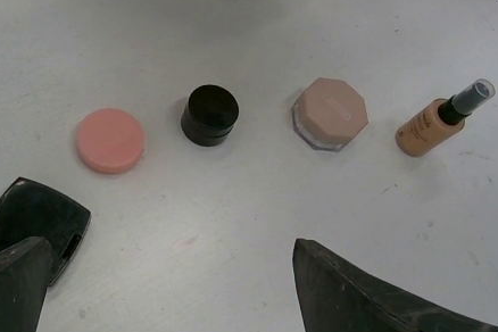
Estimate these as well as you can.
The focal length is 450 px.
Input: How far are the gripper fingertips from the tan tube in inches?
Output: 14.1
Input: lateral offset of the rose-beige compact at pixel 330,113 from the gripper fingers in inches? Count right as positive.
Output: 5.4
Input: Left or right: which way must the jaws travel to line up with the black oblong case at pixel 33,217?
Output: left
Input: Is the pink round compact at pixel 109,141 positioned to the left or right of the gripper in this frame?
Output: left
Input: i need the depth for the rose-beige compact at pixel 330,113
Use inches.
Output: 16.2
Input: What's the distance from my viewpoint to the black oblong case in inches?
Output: 12.9
